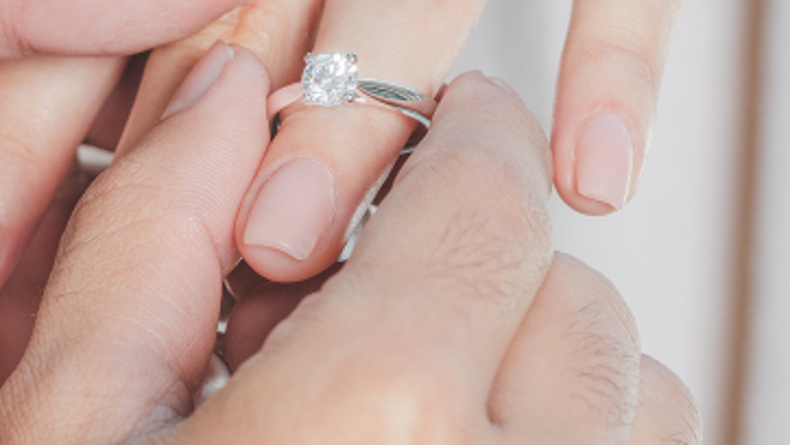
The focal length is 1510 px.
How long would a straight line from the surface at (x=219, y=221) to the surface at (x=749, y=112) be in mm? Digits only. 123
Next: the diamond solitaire ring at (x=350, y=90) or the surface at (x=749, y=112), which is closer to the camera? diamond solitaire ring at (x=350, y=90)
How far away does the surface at (x=697, y=88) sit from the point where this was shot in mm? Digits only. 260
How far back from the lens is the surface at (x=219, y=221) in mm? Digits only. 167
In the actual world, the diamond solitaire ring at (x=350, y=90) is how far from the surface at (x=697, y=88) in mm? Digits only. 96
What depth would a depth sensor at the camera report for the surface at (x=276, y=365) in mm? Digits only. 132
